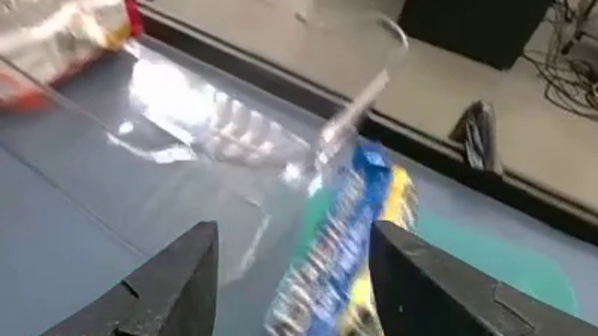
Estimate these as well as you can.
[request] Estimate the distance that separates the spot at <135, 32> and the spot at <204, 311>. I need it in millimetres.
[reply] It comes to 332 mm.
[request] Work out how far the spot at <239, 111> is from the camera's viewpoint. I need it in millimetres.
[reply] Its depth is about 366 mm.
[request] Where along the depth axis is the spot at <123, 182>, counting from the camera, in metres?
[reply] 0.289 m or so.
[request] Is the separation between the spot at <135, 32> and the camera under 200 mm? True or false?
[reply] False
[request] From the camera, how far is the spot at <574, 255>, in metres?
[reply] Approximately 0.344 m.
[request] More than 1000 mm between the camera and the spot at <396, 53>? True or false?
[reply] True
